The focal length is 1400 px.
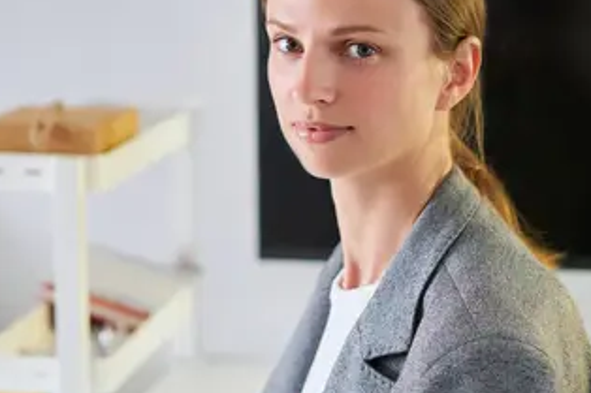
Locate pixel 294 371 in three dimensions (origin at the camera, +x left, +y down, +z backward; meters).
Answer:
(0.00, 0.15, -1.19)

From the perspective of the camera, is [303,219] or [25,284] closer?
[303,219]

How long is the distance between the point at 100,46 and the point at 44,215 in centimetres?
29

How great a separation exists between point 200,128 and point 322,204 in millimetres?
336

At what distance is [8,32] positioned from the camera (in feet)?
7.14

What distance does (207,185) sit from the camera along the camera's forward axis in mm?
2160

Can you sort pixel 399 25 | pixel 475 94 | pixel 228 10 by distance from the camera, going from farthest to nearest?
pixel 228 10, pixel 475 94, pixel 399 25

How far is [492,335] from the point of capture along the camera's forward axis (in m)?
0.89

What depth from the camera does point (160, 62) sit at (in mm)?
2136

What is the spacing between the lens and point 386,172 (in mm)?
1037

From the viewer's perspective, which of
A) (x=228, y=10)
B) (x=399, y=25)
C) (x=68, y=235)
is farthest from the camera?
(x=228, y=10)

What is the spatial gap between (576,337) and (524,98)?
856 millimetres

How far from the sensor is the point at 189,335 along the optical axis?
85.6 inches

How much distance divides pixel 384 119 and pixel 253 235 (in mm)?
1170

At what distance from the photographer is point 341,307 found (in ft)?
3.70

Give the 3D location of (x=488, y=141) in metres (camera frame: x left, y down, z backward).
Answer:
(-0.25, -0.07, -1.81)

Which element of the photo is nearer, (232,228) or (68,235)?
(68,235)

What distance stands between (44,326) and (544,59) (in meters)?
0.79

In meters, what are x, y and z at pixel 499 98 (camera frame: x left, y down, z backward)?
(-0.26, -0.13, -1.80)

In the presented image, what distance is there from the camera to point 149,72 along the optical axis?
2143mm

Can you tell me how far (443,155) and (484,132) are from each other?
2.48 ft

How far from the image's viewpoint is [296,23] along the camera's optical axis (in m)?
1.01
